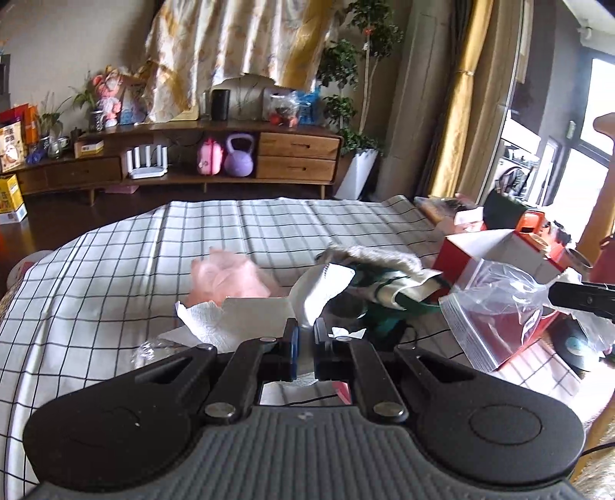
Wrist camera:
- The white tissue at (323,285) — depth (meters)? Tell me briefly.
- 0.140 meters.
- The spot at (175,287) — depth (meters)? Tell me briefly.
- 0.376 meters.
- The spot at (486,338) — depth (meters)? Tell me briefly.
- 0.184 meters.
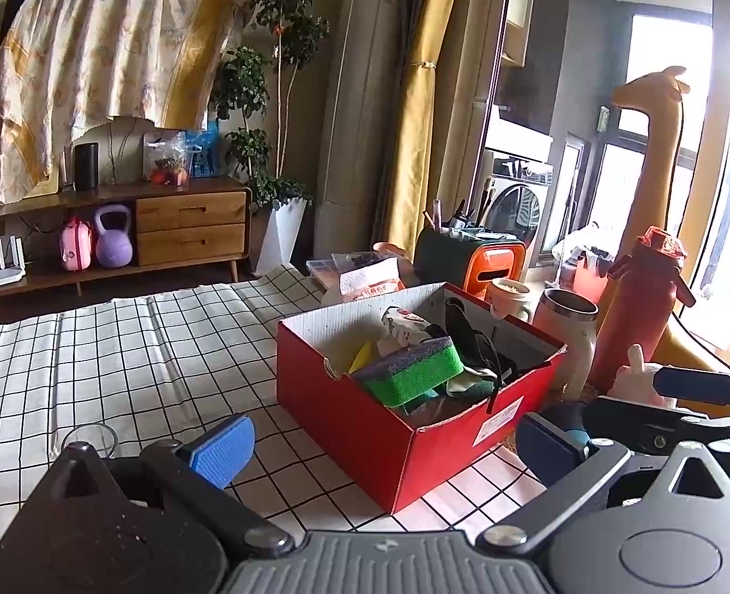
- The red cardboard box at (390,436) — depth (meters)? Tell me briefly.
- 0.302 meters.
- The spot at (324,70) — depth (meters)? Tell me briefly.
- 1.742 meters.
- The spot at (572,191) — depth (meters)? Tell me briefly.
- 2.550 meters.
